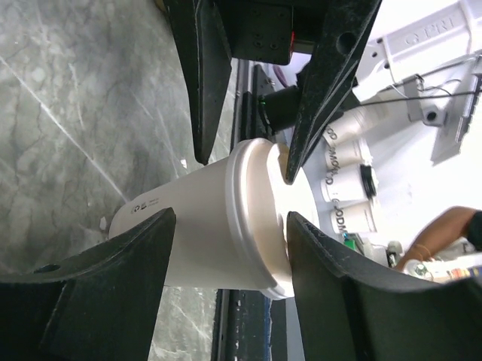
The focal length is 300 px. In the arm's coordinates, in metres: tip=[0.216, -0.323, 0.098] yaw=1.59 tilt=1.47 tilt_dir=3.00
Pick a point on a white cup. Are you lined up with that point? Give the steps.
White cup: pixel (231, 206)
Where the gripper would land if it went straight down: (228, 217)
Error right in the picture ≈ -0.016 m
Error up in the picture ≈ -0.003 m
Picture right, in the arm's axes = (cos(yaw), sin(yaw)) = (cos(1.59), sin(1.59)) = (-0.019, 1.000)
Picture up, in the arm's axes = (-sin(yaw), cos(yaw)) = (-1.000, -0.019)
Move = error right * picture right + error up * picture up = -0.016 * (-0.019, 1.000) + (-0.003) * (-1.000, -0.019) = (0.003, -0.016) m
New position = tip + move = (0.216, -0.323) + (0.003, -0.016) = (0.219, -0.339) m
Length of the move = sqrt(0.003^2 + (-0.016)^2) = 0.016 m
Lined up (within 0.02 m)? 0.016 < 0.02, so yes
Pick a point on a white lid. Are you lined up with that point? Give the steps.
White lid: pixel (260, 198)
Where the gripper would land if it went straight down: (228, 217)
Error right in the picture ≈ -0.008 m (measured parallel to the ground, though from here the point appears right of the landing spot)
Error up in the picture ≈ 0.001 m
Picture right, in the arm's axes = (cos(yaw), sin(yaw)) = (cos(1.59), sin(1.59)) = (-0.019, 1.000)
Picture up, in the arm's axes = (-sin(yaw), cos(yaw)) = (-1.000, -0.019)
Move = error right * picture right + error up * picture up = -0.008 * (-0.019, 1.000) + 0.001 * (-1.000, -0.019) = (-0.001, -0.008) m
New position = tip + move = (0.216, -0.323) + (-0.001, -0.008) = (0.215, -0.331) m
Length of the move = sqrt((-0.001)^2 + (-0.008)^2) = 0.008 m
Lined up (within 0.02 m)? 0.008 < 0.02, so yes
